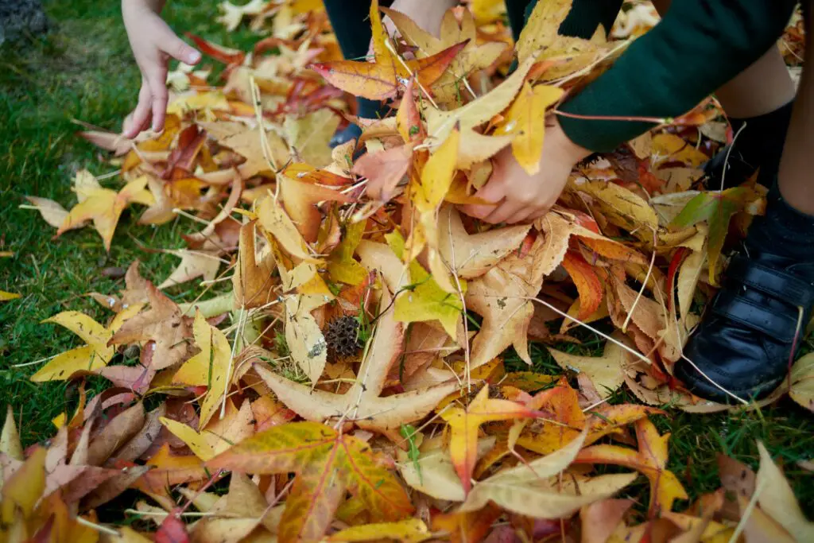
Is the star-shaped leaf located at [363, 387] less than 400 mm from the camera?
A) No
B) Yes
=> A
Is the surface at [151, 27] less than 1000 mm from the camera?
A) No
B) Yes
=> B
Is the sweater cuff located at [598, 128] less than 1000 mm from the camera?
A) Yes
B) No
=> A
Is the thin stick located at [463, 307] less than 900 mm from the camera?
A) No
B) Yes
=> B
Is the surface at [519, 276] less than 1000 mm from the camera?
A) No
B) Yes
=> B
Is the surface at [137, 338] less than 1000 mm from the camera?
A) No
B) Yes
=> B
